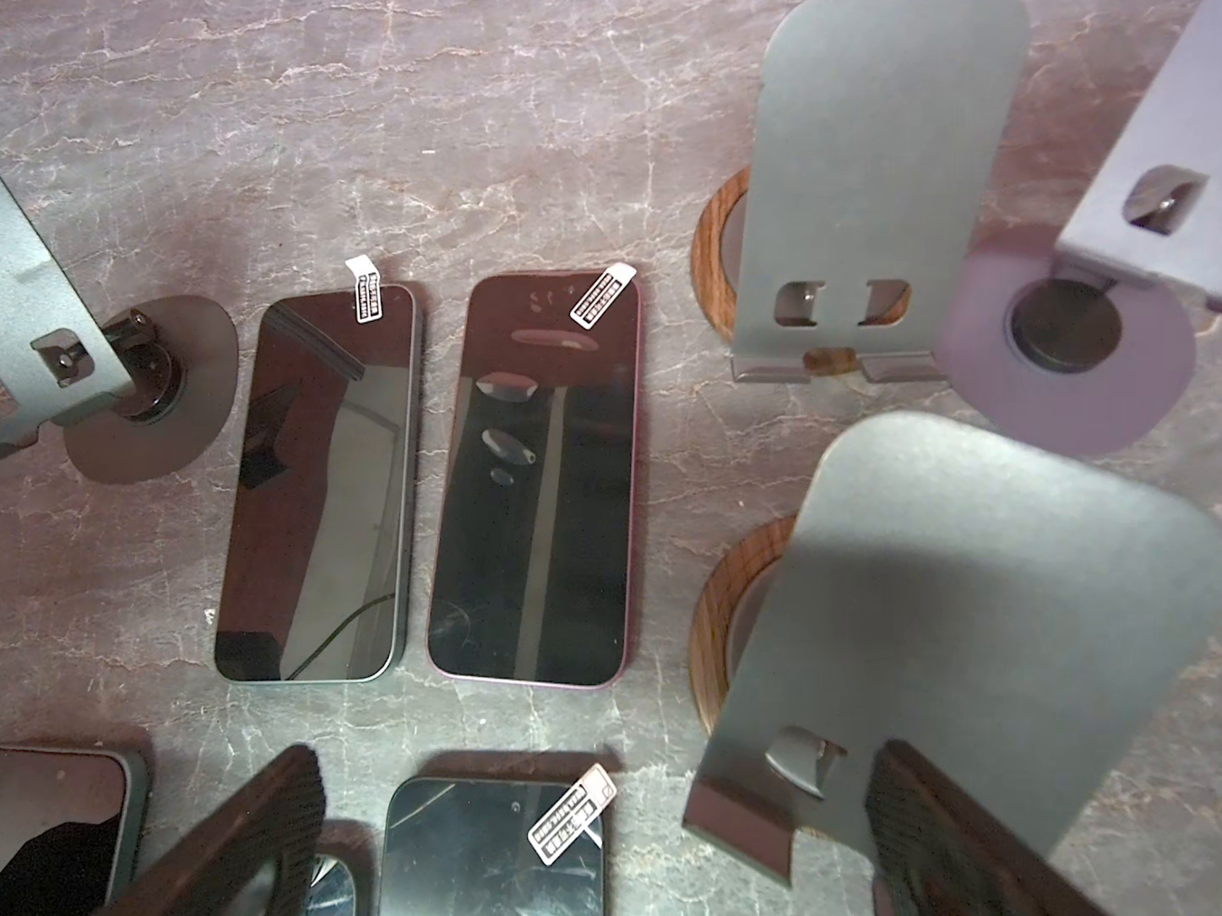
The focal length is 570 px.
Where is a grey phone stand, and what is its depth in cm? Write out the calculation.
Location: (970, 620)
Endpoints: (826, 836), (1051, 454)
Apparent size = √((1051 - 826)² + (836 - 454)²) = 443 px
Real size ≈ 9.1 cm
Distance from the camera = focal length · real size / apparent size = 570 · 9.1 / 443 = 11.7 cm
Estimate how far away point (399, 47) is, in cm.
29.3
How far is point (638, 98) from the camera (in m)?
0.26
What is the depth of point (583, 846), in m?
0.17
